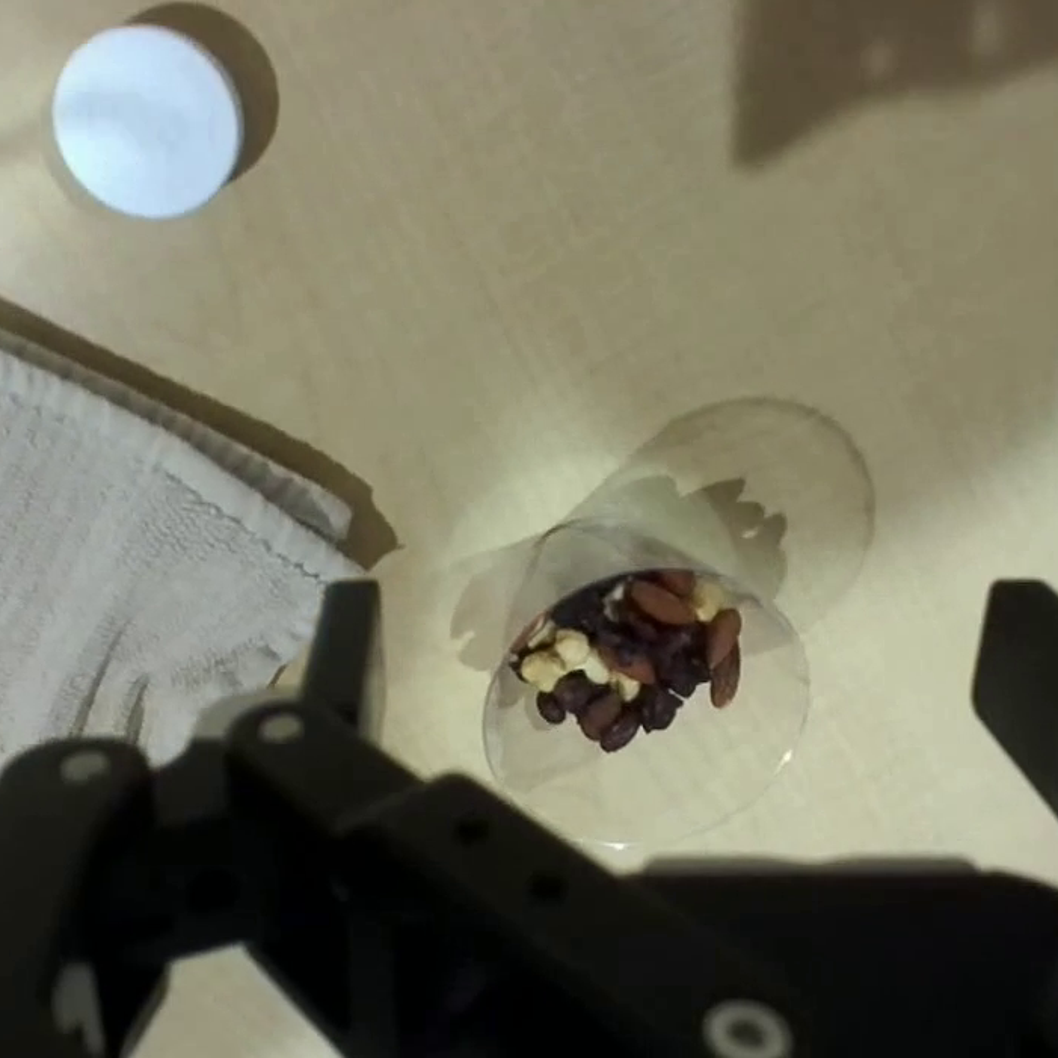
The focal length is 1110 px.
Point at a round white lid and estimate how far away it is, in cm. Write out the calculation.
Location: (147, 119)
Edge pixels: (81, 186), (212, 55)
Size in pixels = √((212 - 81)² + (186 - 55)²) = 185 px
True size ≈ 4.5 cm
Distance = focal length · true size / size in pixels = 1110 · 4.5 / 185 = 27.0 cm
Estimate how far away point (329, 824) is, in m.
0.10
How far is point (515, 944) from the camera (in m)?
0.08
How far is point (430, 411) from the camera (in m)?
0.32
